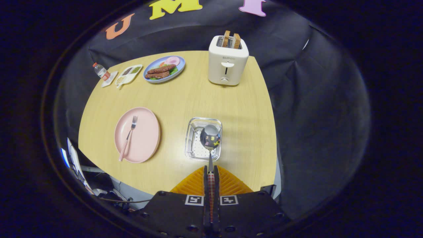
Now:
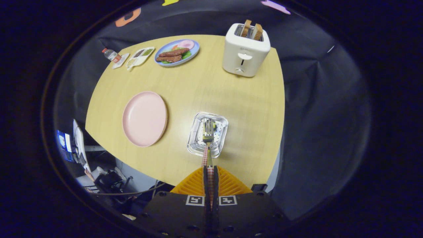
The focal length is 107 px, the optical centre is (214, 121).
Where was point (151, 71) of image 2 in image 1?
[140, 88]
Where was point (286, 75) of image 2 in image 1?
[268, 82]
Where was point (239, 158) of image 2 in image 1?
[239, 164]
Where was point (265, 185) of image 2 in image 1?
[274, 187]
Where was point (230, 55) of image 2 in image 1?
[214, 65]
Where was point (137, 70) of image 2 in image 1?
[126, 88]
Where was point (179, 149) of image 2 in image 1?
[177, 163]
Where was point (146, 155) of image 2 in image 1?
[142, 172]
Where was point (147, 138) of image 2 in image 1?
[141, 154]
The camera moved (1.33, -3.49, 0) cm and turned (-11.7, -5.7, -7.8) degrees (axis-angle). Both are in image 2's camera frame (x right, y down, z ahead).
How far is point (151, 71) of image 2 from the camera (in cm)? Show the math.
Match in image 1: (140, 88)
Lens distortion: too large to triangulate
Depth by eye ≈ 35.5 cm
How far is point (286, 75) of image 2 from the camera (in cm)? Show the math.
Match in image 1: (268, 82)
Lens distortion: too large to triangulate
Depth by eye ≈ 61.4 cm
